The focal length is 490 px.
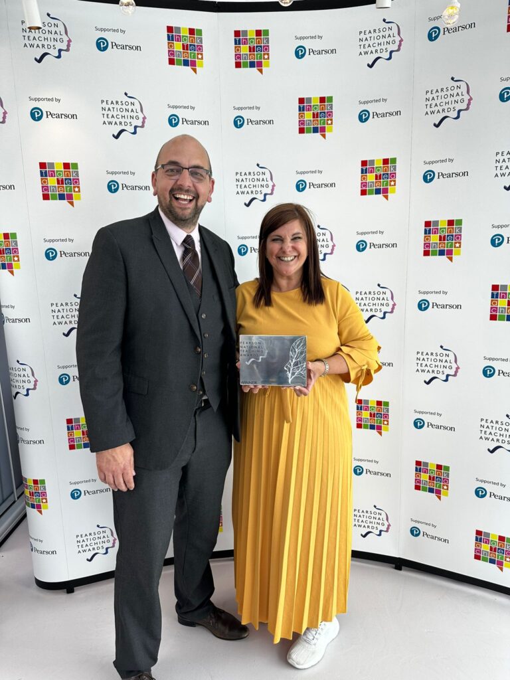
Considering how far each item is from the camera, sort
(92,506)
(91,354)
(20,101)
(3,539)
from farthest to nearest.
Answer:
(3,539) → (92,506) → (20,101) → (91,354)

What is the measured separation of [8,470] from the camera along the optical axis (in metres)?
3.63

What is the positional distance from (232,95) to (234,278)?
1.10 metres

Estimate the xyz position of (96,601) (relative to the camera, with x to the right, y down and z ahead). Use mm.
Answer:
(-874, 1442, 2717)

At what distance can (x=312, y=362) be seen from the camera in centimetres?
197

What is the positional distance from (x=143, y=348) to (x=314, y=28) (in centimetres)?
193

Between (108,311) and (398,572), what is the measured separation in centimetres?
232

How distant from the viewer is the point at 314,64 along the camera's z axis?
8.51 feet

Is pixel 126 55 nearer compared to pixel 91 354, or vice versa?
pixel 91 354

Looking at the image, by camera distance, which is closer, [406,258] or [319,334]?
[319,334]

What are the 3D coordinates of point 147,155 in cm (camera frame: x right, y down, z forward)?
(-56, -96, 257)

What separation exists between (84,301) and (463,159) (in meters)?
1.95

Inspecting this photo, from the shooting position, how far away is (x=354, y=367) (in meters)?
2.05

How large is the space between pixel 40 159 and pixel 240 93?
109cm

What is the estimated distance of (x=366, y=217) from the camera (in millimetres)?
2684

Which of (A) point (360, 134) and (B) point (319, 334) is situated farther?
(A) point (360, 134)

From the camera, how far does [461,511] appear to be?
8.95ft

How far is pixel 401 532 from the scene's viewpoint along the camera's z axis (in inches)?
115

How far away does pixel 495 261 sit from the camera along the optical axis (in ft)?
8.10

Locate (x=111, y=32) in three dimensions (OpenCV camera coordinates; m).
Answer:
(-0.70, -1.51, 2.41)

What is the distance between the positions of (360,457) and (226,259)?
150 cm

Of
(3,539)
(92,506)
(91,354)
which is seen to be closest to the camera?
(91,354)

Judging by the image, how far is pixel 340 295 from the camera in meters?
2.10
